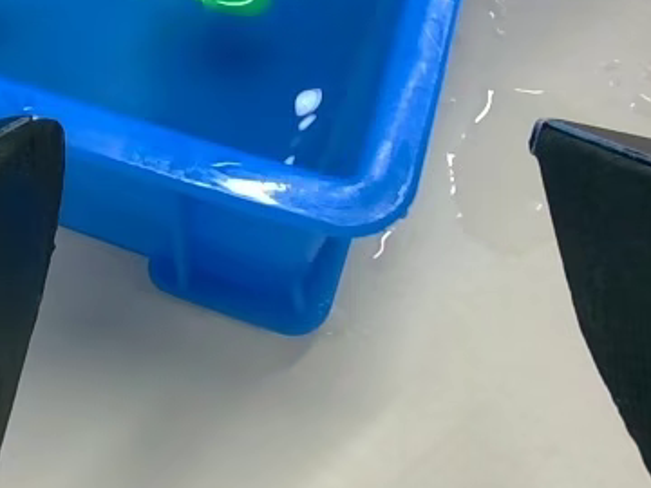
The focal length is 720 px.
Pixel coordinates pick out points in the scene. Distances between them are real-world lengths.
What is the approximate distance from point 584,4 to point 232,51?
0.150 m

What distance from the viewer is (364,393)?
19.7 centimetres

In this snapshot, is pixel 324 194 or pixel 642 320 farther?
pixel 324 194

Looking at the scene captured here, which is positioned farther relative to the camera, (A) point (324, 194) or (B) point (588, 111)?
(B) point (588, 111)

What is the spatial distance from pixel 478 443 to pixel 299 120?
0.102 meters

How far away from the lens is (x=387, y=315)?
206 mm

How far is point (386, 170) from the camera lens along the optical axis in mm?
130

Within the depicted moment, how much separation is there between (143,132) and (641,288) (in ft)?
0.275

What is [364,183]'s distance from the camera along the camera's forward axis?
128 millimetres

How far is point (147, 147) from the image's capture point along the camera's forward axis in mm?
123

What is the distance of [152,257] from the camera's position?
0.189m

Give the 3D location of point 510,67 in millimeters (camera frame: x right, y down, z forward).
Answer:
(66, -63, 252)

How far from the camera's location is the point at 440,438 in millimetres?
195

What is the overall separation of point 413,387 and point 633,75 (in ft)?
0.487

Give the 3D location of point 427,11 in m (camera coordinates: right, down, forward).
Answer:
(0.021, -0.049, 0.147)

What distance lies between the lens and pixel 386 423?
194 millimetres

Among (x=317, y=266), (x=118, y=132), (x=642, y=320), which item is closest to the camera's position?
(x=642, y=320)

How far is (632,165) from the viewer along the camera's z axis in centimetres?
8.0

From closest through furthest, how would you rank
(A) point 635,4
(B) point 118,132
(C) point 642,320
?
1. (C) point 642,320
2. (B) point 118,132
3. (A) point 635,4

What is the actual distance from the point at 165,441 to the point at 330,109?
105mm

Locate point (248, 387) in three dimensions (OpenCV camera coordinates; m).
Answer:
(-0.021, 0.038, 0.191)

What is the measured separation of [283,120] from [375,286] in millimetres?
56

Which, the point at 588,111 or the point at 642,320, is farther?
the point at 588,111
